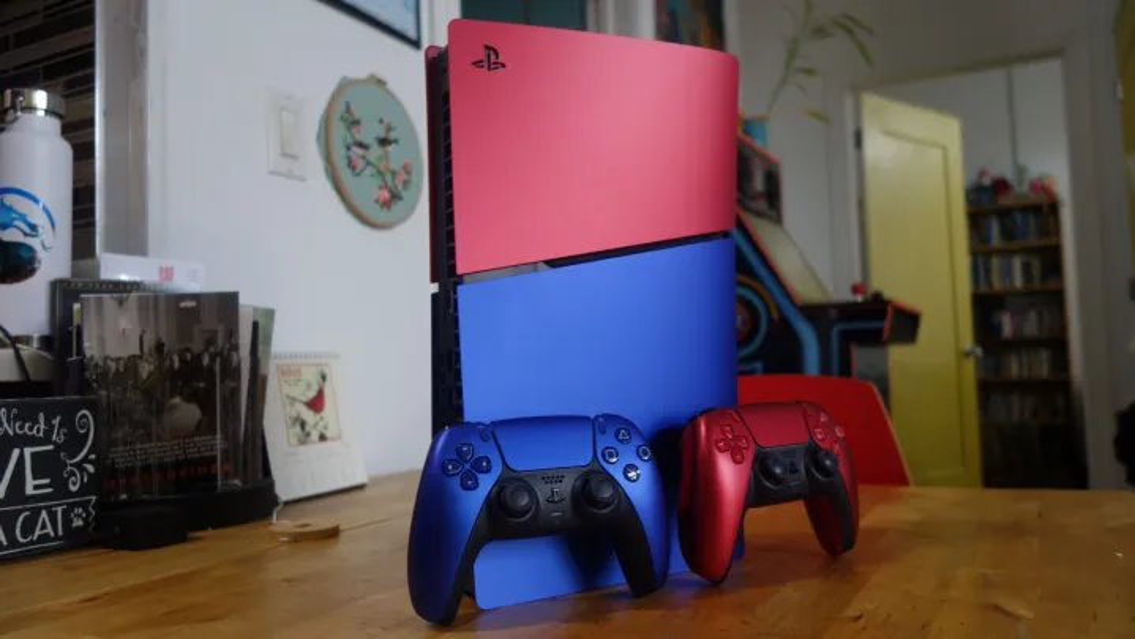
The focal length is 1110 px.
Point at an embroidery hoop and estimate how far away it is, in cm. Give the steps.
Location: (335, 166)
Edge pixels: (346, 78), (381, 227)
Apparent size = √((381 - 346)² + (227 - 78)²) = 153 px
Actual size ≈ 19.9 cm
Distance from the camera = focal length × actual size / apparent size = 1110 × 19.9 / 153 = 144.4 cm
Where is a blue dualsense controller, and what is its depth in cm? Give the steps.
Location: (534, 500)
Edge pixels: (411, 523), (660, 475)
Apparent size = √((660 - 411)² + (523 - 475)²) = 254 px
Actual size ≈ 16.1 cm
Distance from the camera = focal length × actual size / apparent size = 1110 × 16.1 / 254 = 70.4 cm
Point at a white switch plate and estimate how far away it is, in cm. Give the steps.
Location: (286, 136)
Edge pixels: (281, 92), (289, 179)
Apparent size = √((289 - 281)² + (179 - 92)²) = 87 px
Actual size ≈ 10.6 cm
Distance from the camera = focal length × actual size / apparent size = 1110 × 10.6 / 87 = 135.2 cm
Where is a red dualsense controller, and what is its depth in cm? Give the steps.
Location: (763, 478)
Edge pixels: (678, 504), (850, 453)
Apparent size = √((850 - 678)² + (504 - 453)²) = 179 px
Actual size ≈ 12.4 cm
Distance from the camera = focal length × actual size / apparent size = 1110 × 12.4 / 179 = 76.9 cm
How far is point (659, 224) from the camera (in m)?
0.81
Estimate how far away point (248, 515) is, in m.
1.05
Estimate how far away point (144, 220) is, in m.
1.18
